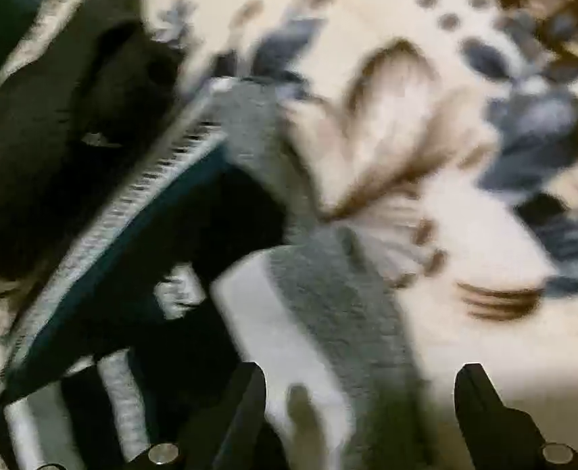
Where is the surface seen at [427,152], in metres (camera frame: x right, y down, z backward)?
(0.059, -0.036, -0.170)

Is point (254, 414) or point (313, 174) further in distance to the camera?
point (313, 174)

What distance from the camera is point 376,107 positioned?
0.188m

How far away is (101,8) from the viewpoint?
12.28 inches

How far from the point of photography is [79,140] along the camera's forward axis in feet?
0.841

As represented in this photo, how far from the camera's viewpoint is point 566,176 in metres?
0.135

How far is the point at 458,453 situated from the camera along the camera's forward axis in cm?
13.7

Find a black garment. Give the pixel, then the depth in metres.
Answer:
[44, 157], 0.270 metres

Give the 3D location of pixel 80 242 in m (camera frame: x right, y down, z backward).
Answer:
(-0.163, 0.003, -0.292)

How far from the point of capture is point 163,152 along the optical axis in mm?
249

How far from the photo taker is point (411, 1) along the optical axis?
0.619ft

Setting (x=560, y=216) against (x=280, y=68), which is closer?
(x=560, y=216)

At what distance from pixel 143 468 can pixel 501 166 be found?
0.160 metres

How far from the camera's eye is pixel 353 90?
19.7 centimetres

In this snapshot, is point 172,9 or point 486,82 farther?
point 172,9

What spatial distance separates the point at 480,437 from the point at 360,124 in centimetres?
15.0

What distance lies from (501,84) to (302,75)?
106 millimetres

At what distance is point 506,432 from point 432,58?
165 mm
